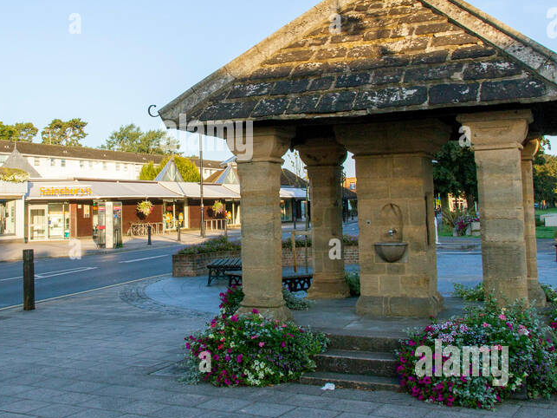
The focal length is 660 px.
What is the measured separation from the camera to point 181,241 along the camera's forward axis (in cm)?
4231

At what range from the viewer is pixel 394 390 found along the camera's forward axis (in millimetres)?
7289

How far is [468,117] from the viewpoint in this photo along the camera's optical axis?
773 centimetres

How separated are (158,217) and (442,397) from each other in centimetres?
4830

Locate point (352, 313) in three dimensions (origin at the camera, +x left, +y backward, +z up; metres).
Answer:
(-1.02, -9.59, -1.47)

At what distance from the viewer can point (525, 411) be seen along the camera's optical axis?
6652 millimetres

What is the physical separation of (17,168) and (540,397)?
1663 inches

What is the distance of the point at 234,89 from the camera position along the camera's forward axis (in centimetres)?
854

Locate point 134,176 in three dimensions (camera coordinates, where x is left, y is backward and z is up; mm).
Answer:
(15847, -71286, 3579)

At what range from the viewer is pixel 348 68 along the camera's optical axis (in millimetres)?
8235

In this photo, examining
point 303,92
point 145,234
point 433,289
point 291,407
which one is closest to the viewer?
point 291,407

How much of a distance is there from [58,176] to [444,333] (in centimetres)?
5543

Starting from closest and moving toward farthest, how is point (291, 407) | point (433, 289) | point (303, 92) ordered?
point (291, 407), point (303, 92), point (433, 289)

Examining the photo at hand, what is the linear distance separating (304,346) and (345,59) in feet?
11.7

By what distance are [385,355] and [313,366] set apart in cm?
82

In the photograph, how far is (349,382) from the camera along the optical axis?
7.44 m

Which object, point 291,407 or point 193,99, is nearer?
point 291,407

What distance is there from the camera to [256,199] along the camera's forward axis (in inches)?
331

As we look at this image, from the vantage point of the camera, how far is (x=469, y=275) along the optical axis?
19.2 m

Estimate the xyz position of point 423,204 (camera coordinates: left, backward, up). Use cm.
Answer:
(-193, -917, 7)

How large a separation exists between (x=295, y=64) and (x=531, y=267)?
491cm

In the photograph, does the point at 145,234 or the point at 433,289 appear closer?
the point at 433,289
